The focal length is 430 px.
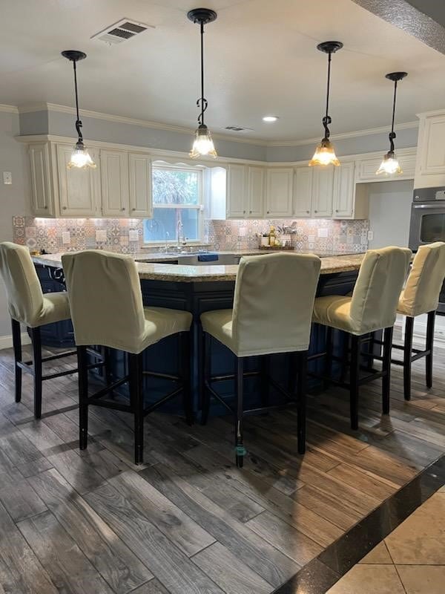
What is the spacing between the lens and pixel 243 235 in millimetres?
6711

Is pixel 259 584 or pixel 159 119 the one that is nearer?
pixel 259 584

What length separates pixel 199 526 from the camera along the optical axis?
1911mm

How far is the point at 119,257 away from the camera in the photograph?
2.16 metres

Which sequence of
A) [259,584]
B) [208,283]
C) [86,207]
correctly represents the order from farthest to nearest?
[86,207], [208,283], [259,584]

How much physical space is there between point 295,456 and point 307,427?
38cm

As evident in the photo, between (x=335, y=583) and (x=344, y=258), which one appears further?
(x=344, y=258)

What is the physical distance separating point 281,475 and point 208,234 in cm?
456

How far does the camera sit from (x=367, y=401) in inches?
128

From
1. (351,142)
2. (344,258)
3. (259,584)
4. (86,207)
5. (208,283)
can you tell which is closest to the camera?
(259,584)

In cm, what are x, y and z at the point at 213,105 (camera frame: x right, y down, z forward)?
(-9, -195, 437)

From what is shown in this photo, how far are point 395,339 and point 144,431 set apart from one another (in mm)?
3157

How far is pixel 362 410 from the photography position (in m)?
3.09

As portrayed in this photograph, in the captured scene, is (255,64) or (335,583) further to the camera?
(255,64)

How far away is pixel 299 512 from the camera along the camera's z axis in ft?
6.57

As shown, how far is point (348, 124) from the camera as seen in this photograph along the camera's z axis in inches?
205

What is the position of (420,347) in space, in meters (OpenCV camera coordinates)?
(2.15, 0.54, 4.65)

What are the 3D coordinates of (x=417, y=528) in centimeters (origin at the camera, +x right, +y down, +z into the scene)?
(88, 104, 193)

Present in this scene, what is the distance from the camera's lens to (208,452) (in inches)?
98.7

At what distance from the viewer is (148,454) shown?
98.0 inches

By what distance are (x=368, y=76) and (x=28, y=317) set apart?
315 cm

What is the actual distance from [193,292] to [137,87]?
7.12 feet

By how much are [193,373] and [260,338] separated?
74 centimetres
